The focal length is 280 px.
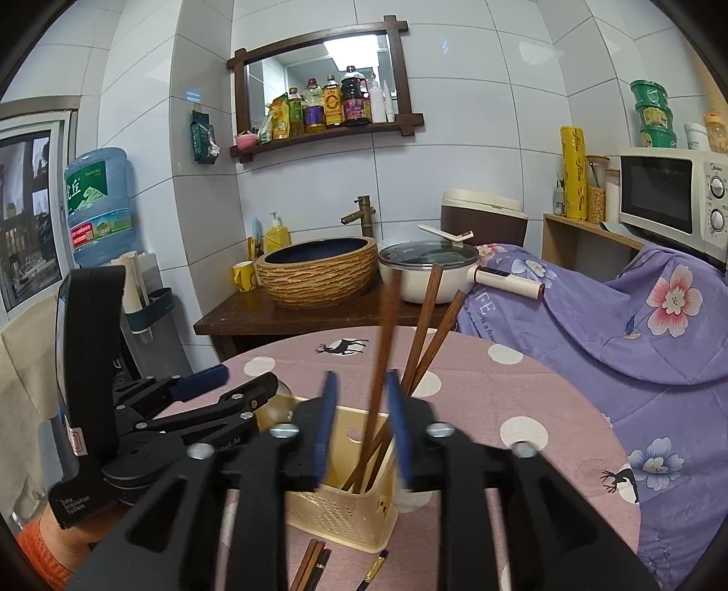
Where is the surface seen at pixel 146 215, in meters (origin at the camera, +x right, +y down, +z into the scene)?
(-0.751, -0.314, 0.709)

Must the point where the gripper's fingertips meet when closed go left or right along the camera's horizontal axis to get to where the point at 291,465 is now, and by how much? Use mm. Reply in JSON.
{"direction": "left", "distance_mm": 22}

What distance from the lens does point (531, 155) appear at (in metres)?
0.858

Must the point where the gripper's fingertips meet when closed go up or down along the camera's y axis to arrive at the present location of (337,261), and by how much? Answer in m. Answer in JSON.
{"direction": "up", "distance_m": 0.151}

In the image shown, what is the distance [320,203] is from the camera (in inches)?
41.20

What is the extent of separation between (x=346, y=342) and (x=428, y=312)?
447mm

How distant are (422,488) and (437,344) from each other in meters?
0.116

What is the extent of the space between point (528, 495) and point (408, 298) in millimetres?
681

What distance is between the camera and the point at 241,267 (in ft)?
3.227

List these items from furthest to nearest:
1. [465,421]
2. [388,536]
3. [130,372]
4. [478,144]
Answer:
[478,144] > [130,372] > [465,421] > [388,536]

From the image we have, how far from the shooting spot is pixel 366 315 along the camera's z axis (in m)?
0.710

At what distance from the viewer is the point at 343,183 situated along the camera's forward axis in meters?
1.007

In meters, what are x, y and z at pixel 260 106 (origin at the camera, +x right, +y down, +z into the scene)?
(-0.443, -0.862, 0.915)

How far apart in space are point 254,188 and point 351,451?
3.694ft

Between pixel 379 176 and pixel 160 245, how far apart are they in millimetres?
836

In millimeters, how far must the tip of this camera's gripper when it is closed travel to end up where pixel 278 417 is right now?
138

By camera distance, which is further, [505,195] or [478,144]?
[505,195]

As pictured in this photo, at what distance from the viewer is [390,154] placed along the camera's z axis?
94.2 centimetres

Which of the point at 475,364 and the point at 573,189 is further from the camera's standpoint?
the point at 573,189

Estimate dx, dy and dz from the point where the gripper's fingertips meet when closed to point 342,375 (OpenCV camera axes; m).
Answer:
(-0.040, 0.088, 0.362)

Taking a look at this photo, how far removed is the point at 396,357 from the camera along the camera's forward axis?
52.4cm

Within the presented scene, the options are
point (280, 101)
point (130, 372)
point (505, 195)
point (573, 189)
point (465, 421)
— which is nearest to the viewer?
point (465, 421)

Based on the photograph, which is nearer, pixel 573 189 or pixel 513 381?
pixel 513 381

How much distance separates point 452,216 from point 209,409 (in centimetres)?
85.5

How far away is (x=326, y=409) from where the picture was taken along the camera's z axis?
9.5cm

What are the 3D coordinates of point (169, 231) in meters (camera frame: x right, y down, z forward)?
(-0.632, -0.245, 0.727)

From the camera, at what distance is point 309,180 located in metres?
1.012
